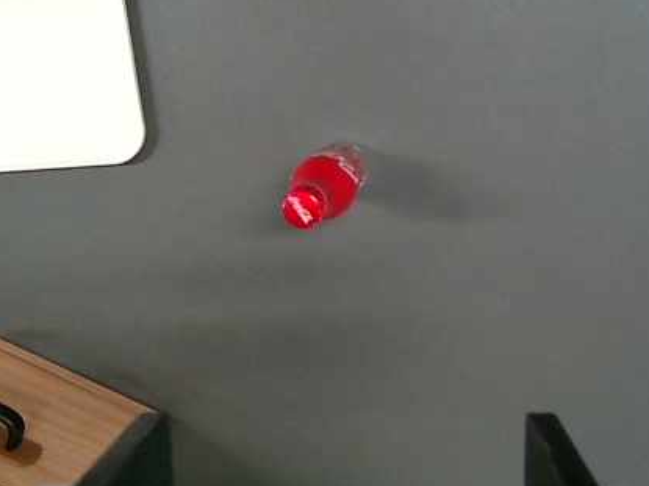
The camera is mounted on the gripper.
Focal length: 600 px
Prompt: Is point (x=602, y=374) less than 800 mm away from where the picture was taken?
Response: yes

Prompt: Between point (x=568, y=252) and point (x=602, y=374), how far is it? Tell me briefly.
Response: About 139 mm apart.

Prompt: Estimate the camera's range to point (x=568, y=252). Tell me briefly.
Response: 574 mm from the camera.

Prompt: How far off is point (x=435, y=388) from whoever took this picture? Tell me briefly.
Response: 637 mm.

Prompt: If I'm looking through this camera, how far away is point (x=458, y=19)? Tell me briefly.
Response: Maybe 532 mm.

Prompt: What depth does the camera see point (x=426, y=10) at? Answer in a sentence.
Response: Its depth is about 534 mm.

Prompt: does point (x=559, y=205) exceed 1000 mm in distance from the camera
Response: no

Prompt: Point (x=559, y=202) — depth? Tell me briefly.
Response: Somewhere near 562 mm.

